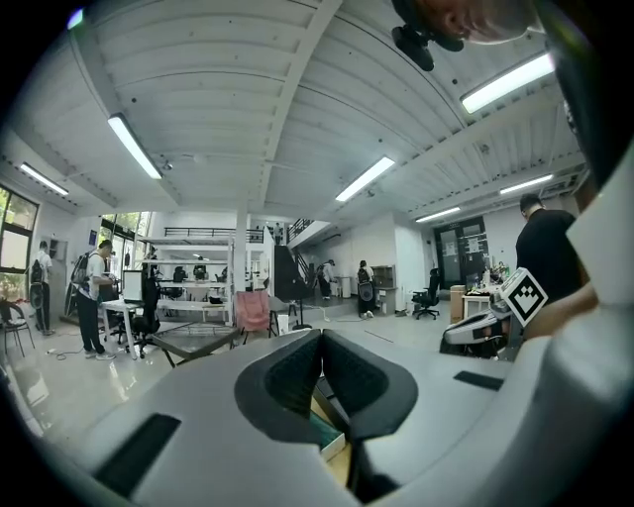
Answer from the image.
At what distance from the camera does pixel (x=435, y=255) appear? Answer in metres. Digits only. 4.67
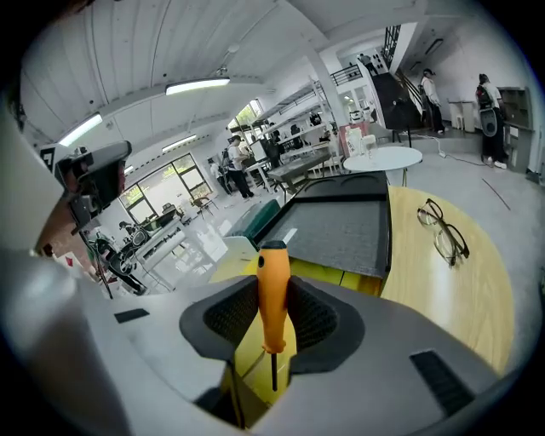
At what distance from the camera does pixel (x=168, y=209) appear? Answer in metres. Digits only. 3.95
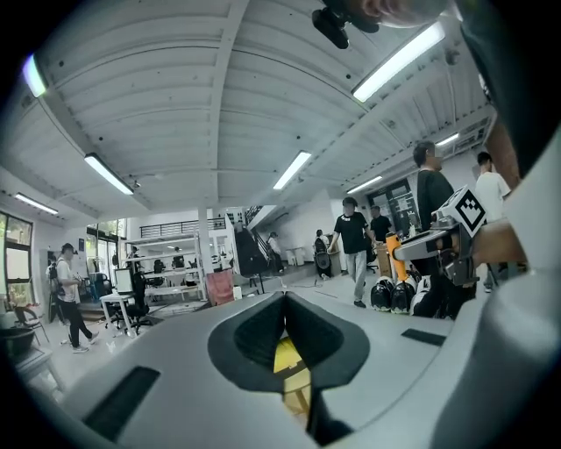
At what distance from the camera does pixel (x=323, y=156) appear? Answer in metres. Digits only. 2.52
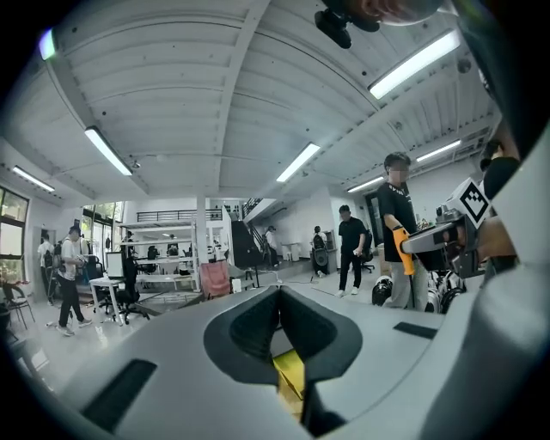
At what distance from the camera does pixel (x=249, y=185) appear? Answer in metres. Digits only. 3.70
